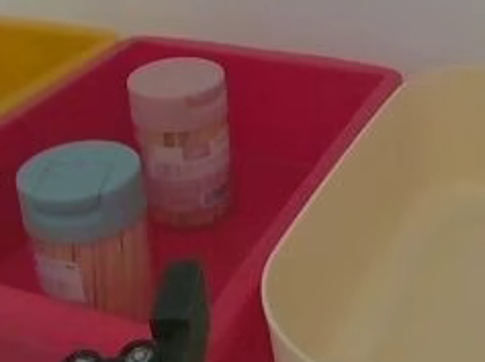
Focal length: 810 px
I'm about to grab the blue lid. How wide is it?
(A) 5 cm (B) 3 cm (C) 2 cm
A
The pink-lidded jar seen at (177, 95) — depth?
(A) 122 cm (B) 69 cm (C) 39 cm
C
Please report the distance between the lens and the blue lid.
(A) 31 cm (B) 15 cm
A
